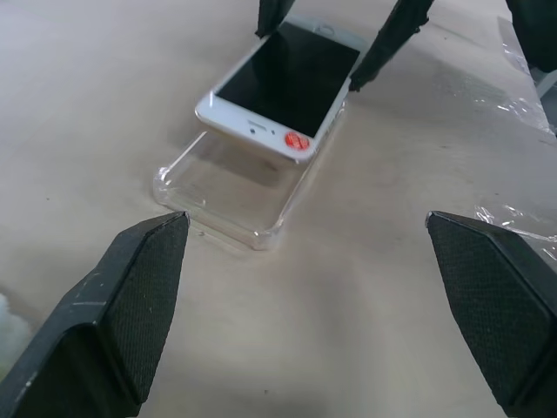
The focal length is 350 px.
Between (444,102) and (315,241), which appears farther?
(444,102)

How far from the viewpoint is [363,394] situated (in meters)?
0.102

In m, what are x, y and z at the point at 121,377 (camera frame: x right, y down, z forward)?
(-0.029, 0.030, 0.062)

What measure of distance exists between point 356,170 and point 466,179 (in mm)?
61

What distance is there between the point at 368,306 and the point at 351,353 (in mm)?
18

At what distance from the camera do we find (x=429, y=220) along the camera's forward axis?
98 millimetres

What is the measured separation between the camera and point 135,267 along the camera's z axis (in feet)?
0.214

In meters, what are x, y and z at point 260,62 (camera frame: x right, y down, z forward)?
(-0.009, -0.075, 0.174)

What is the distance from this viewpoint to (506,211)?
0.549 feet

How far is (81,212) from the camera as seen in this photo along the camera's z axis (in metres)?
0.123

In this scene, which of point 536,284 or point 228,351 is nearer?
point 536,284

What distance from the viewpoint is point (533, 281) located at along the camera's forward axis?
2.41 inches

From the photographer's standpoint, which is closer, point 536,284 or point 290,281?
point 536,284

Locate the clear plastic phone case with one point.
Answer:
[227, 193]

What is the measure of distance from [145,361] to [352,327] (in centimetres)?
6.9

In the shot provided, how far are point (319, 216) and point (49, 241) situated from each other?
9.9 centimetres

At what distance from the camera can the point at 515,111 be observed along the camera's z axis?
0.239m

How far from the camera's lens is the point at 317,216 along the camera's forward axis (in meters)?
0.144

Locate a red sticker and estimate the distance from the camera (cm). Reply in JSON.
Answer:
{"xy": [297, 140], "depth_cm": 14.7}
